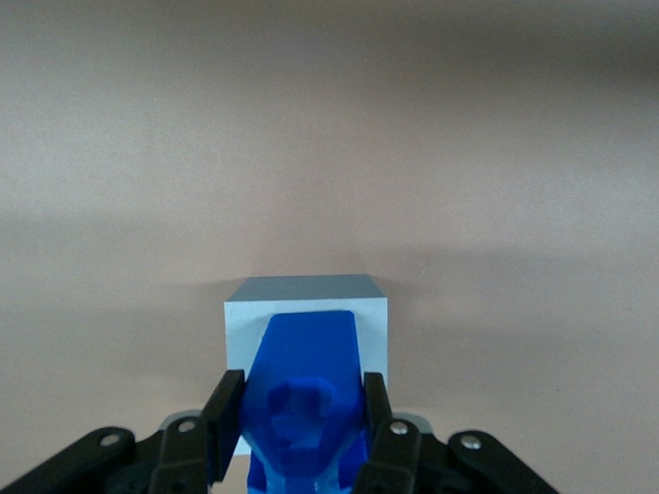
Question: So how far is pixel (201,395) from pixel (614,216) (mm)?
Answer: 348

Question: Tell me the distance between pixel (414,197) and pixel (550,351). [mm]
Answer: 166

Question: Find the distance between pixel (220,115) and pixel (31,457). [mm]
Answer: 295

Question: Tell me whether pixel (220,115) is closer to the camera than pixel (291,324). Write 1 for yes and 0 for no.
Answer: 0

